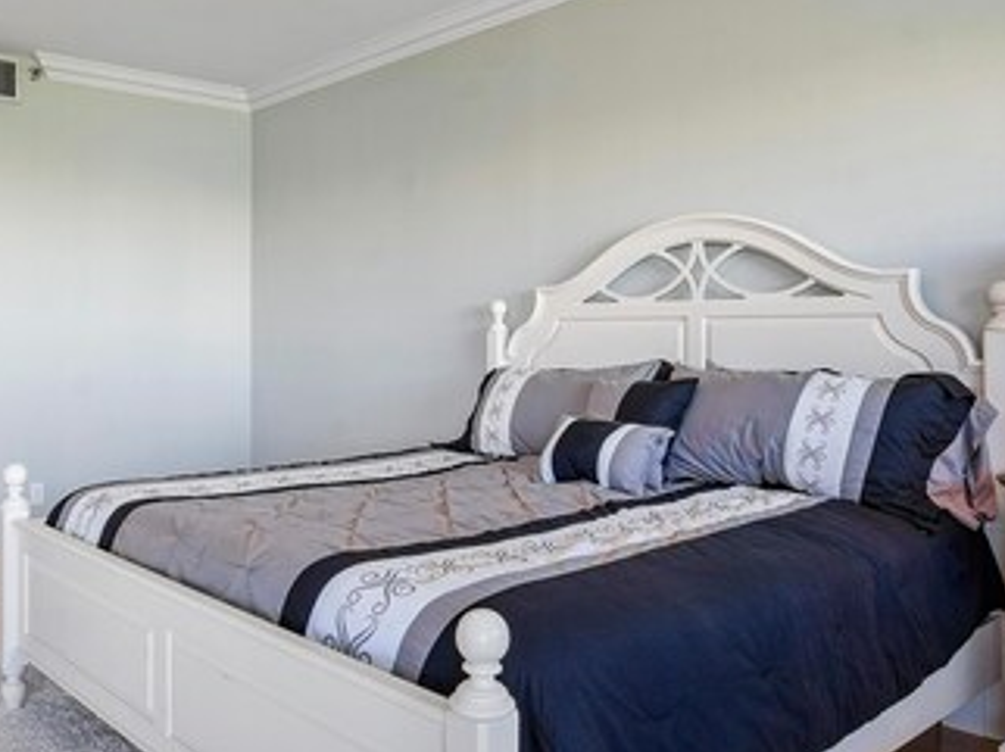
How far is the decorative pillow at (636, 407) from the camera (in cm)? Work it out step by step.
Opposite edges: (588, 404), (690, 404)
True size ≈ 31.9 cm
Apparent size = 690 − 588 = 102 px
Focal length ≈ 990 px
Depth = focal length × true size ÷ apparent size = 990 × 31.9 ÷ 102 = 309.6 cm
